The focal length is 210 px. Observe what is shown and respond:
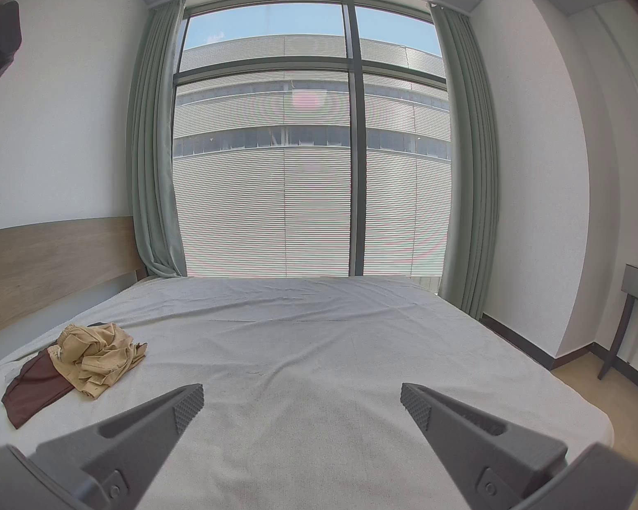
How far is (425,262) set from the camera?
1547mm

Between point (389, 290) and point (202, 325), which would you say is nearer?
point (202, 325)

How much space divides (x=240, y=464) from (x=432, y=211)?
1736 millimetres

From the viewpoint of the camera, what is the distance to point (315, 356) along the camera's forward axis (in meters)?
0.570

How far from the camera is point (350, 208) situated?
156.0 cm

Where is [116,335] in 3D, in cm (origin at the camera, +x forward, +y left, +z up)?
(47.6, 64.7, -24.3)

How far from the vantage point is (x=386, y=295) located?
109.4cm

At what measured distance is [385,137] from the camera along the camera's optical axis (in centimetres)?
142.4

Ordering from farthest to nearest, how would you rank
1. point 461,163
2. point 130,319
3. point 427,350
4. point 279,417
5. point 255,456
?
point 461,163
point 130,319
point 427,350
point 279,417
point 255,456

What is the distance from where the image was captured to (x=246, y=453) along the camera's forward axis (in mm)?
262

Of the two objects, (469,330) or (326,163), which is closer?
(469,330)

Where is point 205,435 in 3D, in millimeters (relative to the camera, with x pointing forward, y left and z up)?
(286, 214, -341)

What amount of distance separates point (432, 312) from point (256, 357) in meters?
0.765

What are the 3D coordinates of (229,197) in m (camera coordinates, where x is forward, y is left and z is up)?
(1.438, 0.636, 0.424)

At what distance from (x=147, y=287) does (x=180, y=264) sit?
328 millimetres

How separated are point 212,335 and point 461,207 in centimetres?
169.4

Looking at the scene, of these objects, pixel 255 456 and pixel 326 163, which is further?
pixel 326 163

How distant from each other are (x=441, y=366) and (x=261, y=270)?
1.308 metres

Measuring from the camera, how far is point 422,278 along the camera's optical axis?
5.112 ft

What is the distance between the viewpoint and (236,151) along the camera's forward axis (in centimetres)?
140.1

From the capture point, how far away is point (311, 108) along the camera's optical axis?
142.8 centimetres

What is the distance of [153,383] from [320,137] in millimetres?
1655

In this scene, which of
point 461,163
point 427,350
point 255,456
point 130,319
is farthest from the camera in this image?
point 461,163
